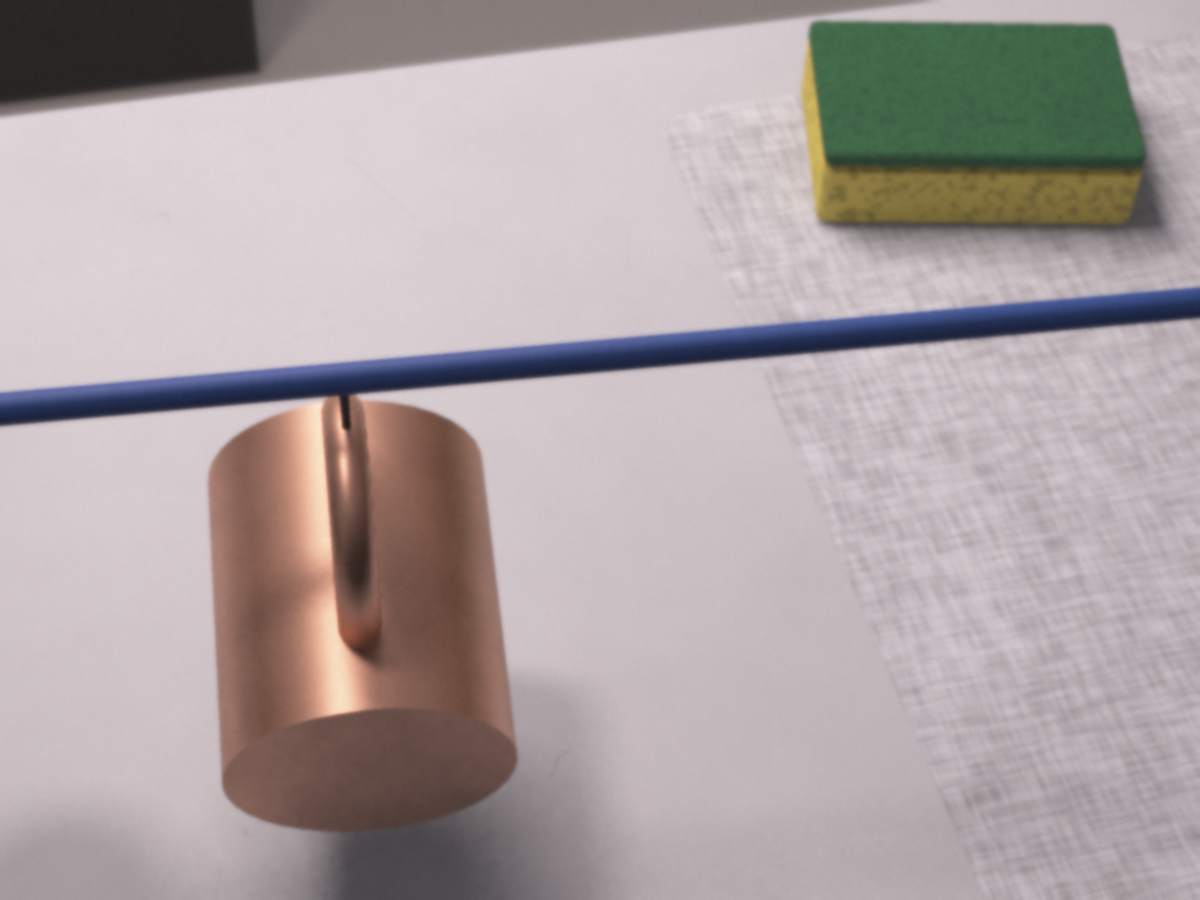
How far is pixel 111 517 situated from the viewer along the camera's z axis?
2.263 ft

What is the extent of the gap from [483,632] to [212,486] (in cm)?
8.0

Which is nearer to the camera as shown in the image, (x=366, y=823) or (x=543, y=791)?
(x=366, y=823)

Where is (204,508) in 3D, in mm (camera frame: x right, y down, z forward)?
(-117, 17, 693)

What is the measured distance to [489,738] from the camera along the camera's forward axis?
544 millimetres

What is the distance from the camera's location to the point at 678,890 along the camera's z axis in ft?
2.021

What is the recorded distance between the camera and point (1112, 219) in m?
0.781

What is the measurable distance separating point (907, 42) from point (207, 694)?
1.076ft

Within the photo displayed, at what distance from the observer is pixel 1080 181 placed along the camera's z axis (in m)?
0.768

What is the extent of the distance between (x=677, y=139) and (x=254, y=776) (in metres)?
0.334

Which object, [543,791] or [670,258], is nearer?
[543,791]

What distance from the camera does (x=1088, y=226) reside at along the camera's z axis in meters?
0.784

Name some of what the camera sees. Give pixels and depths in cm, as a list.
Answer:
- mug (357, 643): 52.7 cm

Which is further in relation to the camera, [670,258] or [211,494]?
[670,258]

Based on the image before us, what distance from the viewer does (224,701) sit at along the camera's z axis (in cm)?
54.7

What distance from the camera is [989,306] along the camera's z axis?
0.524 m

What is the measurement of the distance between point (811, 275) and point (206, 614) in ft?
0.752

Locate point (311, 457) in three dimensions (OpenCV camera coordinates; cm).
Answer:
(-6.8, 0.2, 55.8)
